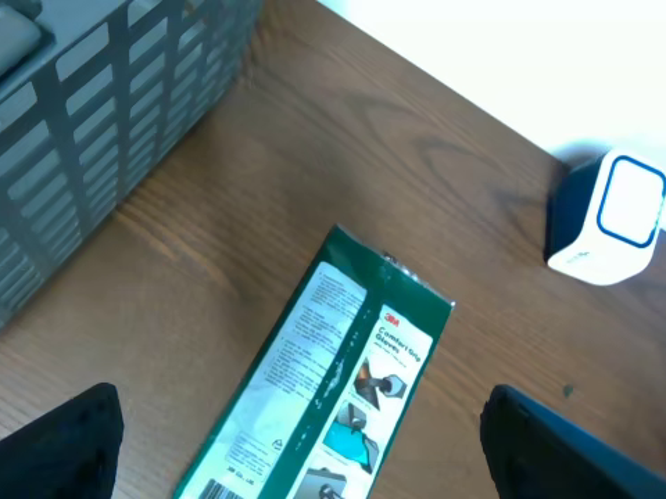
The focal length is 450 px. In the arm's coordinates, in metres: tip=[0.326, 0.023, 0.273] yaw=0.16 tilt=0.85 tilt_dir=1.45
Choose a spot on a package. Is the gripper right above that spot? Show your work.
Package: at (303, 434)
Going straight down, the gripper lands at: (184, 411)
Gap right in the picture: about 0.092 m
Gap up in the picture: about -0.016 m
Picture right, in the arm's axes = (cos(yaw), sin(yaw)) = (cos(0.16), sin(0.16)) = (0.987, 0.159)
Picture up, in the arm's axes = (-sin(yaw), cos(yaw)) = (-0.159, 0.987)
Move = gap right * picture right + gap up * picture up = 0.092 * (0.987, 0.159) + (-0.016) * (-0.159, 0.987) = (0.093, -0.001) m
Target = tip + move = (0.326, 0.023) + (0.093, -0.001) = (0.419, 0.022) m
Length of the move = sqrt(0.093^2 + (-0.001)^2) = 0.093 m
Lined up (within 0.02 m)? 0.093 >= 0.02, so no
